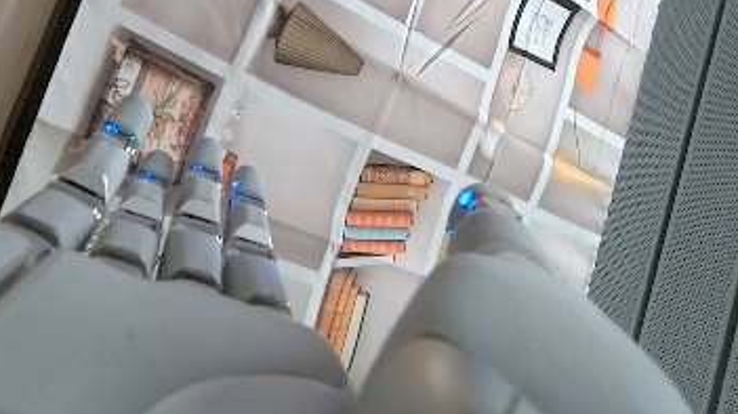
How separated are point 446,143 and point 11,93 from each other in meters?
0.564

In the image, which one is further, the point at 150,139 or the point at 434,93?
the point at 434,93

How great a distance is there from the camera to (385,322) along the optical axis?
68.5 centimetres

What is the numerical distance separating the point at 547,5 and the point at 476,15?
0.137 m

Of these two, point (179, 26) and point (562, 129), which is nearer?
point (179, 26)

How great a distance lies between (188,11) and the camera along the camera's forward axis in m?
0.517

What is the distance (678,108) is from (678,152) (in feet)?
0.447

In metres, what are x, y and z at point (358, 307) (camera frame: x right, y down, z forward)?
(-0.020, 0.127, 0.660)

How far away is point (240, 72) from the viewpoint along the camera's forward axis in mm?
562

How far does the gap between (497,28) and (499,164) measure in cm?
19.1

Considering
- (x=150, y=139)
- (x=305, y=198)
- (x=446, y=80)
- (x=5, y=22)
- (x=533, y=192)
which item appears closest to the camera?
(x=5, y=22)

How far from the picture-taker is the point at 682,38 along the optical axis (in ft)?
5.387

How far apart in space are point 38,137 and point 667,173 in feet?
5.380

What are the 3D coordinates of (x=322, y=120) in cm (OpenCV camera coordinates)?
(-6.6, -10.9, 62.6)

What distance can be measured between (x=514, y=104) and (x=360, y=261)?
33.3 cm

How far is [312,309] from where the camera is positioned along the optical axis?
62.6 cm

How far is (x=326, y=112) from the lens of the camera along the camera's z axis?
62.8 centimetres

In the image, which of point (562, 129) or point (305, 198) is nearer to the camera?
point (305, 198)

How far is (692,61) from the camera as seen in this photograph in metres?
1.597

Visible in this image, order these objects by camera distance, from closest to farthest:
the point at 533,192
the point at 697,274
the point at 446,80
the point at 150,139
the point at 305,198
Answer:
the point at 150,139, the point at 305,198, the point at 446,80, the point at 533,192, the point at 697,274

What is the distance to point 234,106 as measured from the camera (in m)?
0.566

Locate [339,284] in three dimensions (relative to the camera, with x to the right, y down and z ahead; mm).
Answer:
(-45, 96, 645)

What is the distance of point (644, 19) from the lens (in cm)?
88.1
